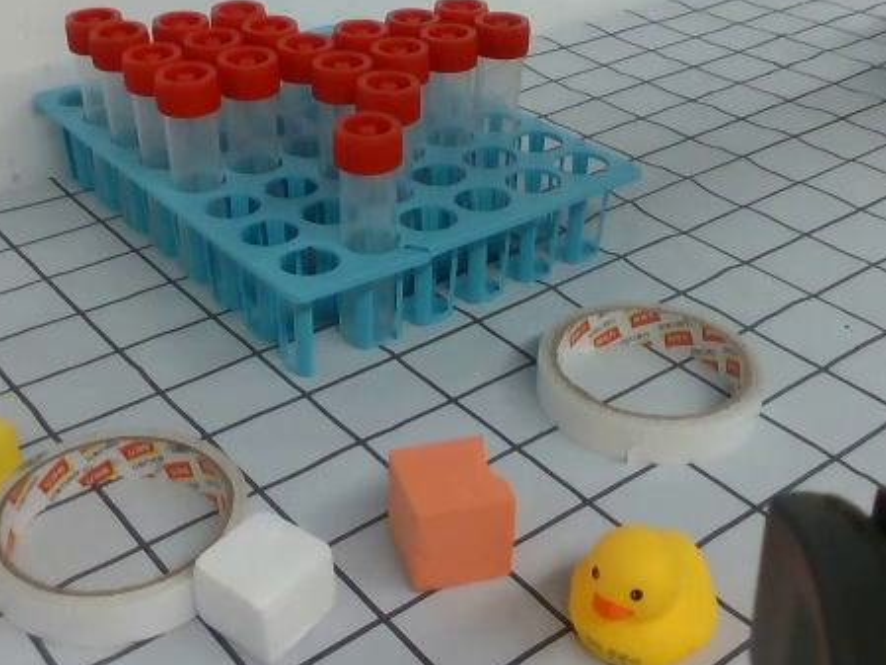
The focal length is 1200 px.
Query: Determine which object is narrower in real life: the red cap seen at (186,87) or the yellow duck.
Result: The red cap.
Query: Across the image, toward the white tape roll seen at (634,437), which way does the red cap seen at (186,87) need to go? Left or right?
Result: Right.
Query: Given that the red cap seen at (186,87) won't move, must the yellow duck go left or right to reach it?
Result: Left.
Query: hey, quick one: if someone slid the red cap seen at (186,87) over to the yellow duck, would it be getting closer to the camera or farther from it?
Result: Closer.
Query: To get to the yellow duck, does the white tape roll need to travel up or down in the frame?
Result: Down.
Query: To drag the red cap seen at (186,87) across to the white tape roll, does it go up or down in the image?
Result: Down.
